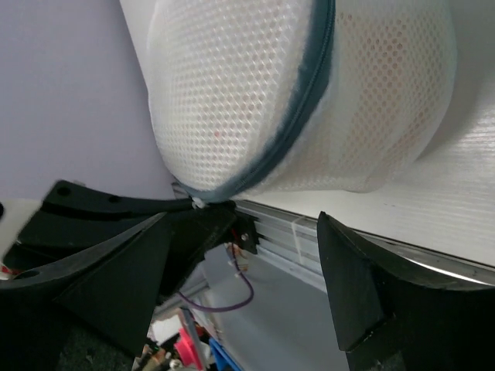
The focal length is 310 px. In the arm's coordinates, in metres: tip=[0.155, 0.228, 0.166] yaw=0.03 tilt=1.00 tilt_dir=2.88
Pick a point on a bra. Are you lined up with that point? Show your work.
Bra: pixel (387, 101)
Where the gripper would land if lowered straight down: (426, 137)
Error right in the image ≈ 0.017 m (as if seen from straight overhead; perspective puts the point's pixel left of the landing spot)
Error up in the image ≈ 0.051 m
Image right, in the arm's axes = (cos(yaw), sin(yaw)) = (cos(0.03), sin(0.03)) = (1.000, 0.030)
Image up, in the arm's axes = (-sin(yaw), cos(yaw)) = (-0.030, 1.000)
Move = error right * image right + error up * image up = 0.017 * (1.000, 0.030) + 0.051 * (-0.030, 1.000) = (0.015, 0.052) m
New position = tip + move = (0.155, 0.228) + (0.015, 0.052) = (0.170, 0.280) m
Length of the move = sqrt(0.015^2 + 0.052^2) = 0.054 m
Lined up (within 0.02 m)? 0.054 >= 0.02, so no
